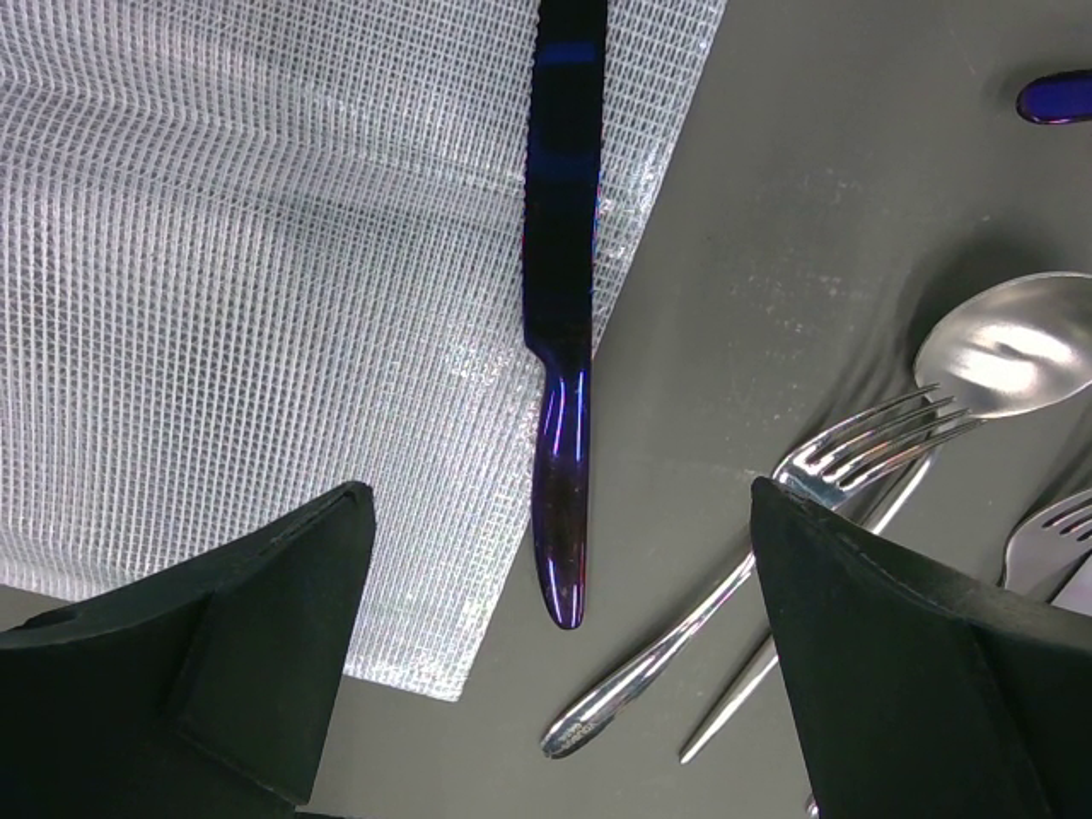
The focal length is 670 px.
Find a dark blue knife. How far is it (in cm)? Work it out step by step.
Pixel: (563, 256)
Endpoints: (522, 312), (592, 315)
Apparent size = sqrt((592 - 522)^2 + (315 - 312)^2) = 70 px
True size: about 1.9 cm
Distance = focal length * true size / apparent size = 670 * 1.9 / 70 = 18.2 cm
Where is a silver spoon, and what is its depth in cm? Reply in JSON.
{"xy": [1016, 348], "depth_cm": 17.2}
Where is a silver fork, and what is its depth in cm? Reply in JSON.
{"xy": [853, 453], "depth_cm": 20.4}
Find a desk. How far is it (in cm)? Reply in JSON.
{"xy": [768, 205], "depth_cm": 17.4}
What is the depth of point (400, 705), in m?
0.248
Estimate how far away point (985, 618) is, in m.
0.073
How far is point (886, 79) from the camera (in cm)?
16.2
